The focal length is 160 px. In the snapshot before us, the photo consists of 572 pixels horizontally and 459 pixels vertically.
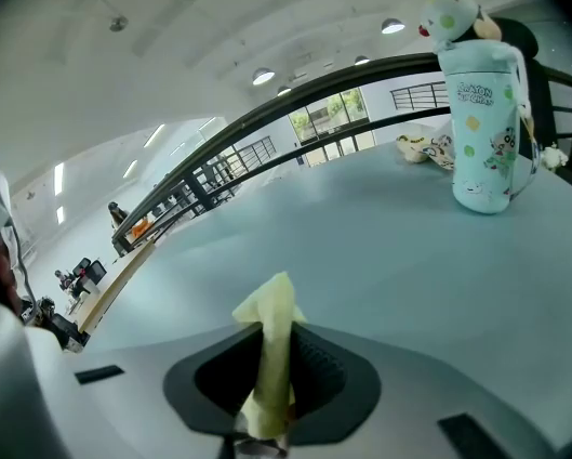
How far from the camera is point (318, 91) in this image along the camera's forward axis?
0.503m

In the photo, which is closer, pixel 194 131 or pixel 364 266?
pixel 364 266

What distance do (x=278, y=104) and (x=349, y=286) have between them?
68.9 cm

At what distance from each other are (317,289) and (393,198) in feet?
0.554

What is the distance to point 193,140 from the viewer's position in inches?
168.02

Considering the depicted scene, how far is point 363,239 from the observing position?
0.172 m

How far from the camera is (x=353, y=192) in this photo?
0.264 metres

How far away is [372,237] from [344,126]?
7169 mm

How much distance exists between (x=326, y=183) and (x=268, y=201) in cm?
14.3

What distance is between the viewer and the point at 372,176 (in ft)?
0.923

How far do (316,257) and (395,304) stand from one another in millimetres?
95

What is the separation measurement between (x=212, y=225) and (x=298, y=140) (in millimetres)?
6814

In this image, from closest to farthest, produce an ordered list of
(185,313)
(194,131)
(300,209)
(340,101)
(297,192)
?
(185,313) → (300,209) → (297,192) → (194,131) → (340,101)

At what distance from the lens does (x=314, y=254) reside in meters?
0.185

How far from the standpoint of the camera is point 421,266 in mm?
117

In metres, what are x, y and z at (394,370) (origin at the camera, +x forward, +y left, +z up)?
(0.070, -0.070, -0.087)

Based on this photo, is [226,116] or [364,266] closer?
[364,266]

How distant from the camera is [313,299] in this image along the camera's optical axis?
0.139 metres

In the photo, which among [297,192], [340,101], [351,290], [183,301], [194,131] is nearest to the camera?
[351,290]

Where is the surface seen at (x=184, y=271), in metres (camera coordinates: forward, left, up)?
(0.289, 0.210, -0.085)

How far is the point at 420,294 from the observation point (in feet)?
0.330

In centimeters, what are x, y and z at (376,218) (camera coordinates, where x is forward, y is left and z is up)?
(19.0, -11.4, 1.5)
